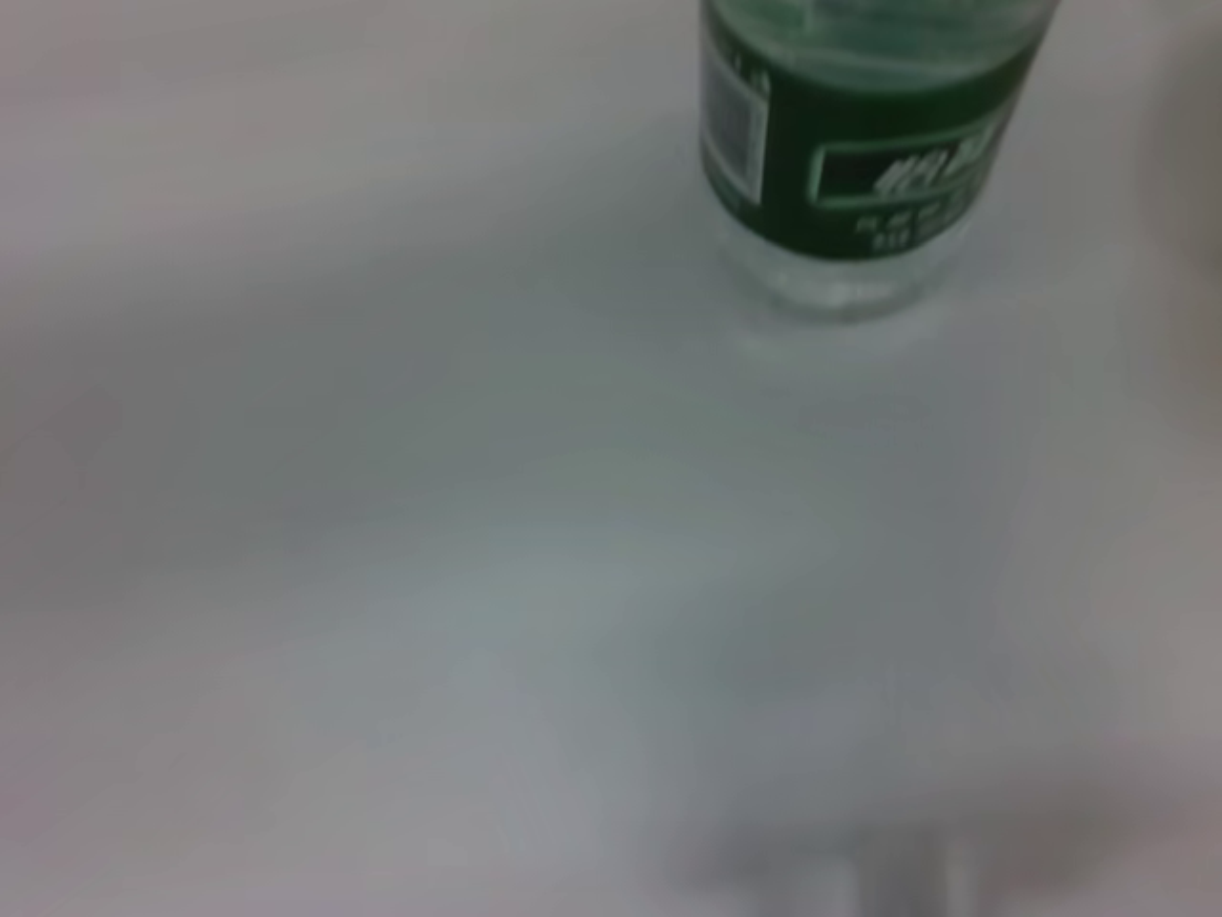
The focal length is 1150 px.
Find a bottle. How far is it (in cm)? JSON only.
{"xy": [854, 115], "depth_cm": 18.7}
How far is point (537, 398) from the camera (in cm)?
25.3
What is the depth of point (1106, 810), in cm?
21.8
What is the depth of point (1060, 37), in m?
0.278
